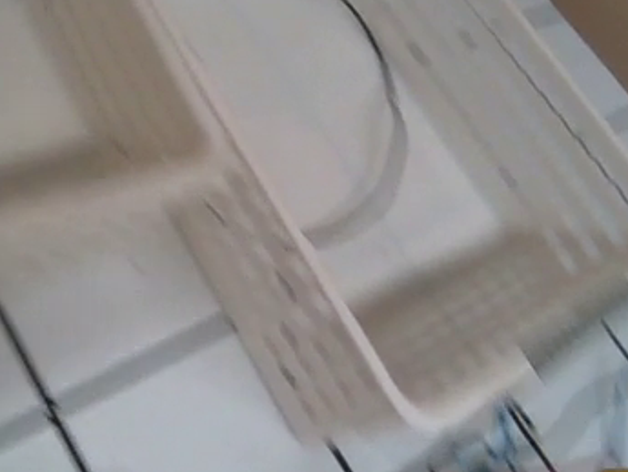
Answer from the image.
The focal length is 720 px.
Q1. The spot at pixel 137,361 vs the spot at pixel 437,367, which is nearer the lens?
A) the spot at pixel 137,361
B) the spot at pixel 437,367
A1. A

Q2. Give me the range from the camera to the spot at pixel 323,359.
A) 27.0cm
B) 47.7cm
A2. A

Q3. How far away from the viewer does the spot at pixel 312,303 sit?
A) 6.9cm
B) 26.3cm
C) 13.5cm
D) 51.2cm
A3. B

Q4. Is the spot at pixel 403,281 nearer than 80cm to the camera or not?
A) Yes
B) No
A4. A

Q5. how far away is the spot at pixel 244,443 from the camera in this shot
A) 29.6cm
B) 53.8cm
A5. A

